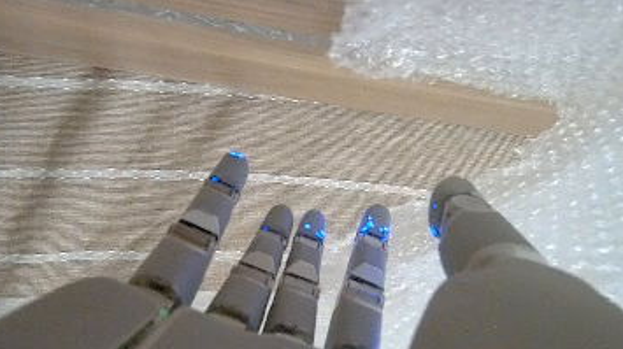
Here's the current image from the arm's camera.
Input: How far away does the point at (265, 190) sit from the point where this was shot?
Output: 57.2 centimetres.
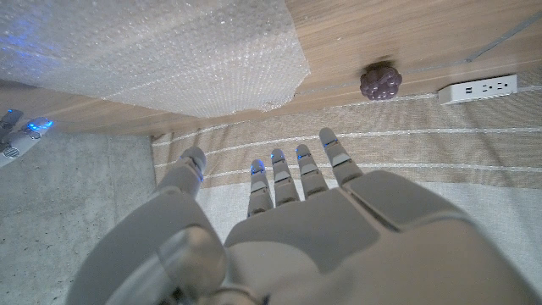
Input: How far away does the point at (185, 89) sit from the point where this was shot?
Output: 38.4 centimetres.
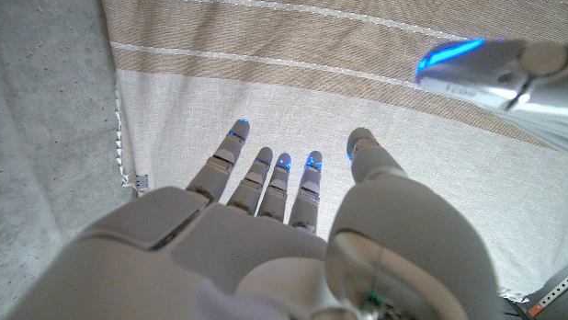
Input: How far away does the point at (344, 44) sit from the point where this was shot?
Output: 50.7 centimetres.
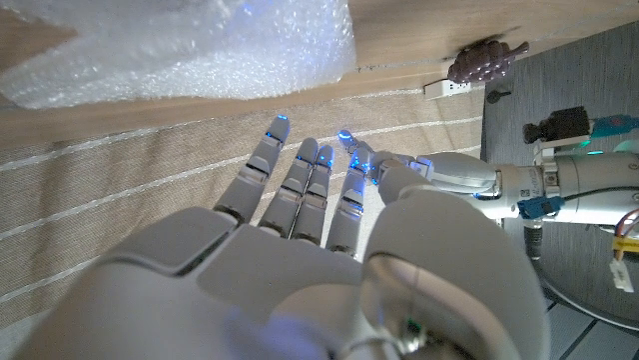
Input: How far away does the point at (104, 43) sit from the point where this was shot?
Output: 15.7 centimetres.
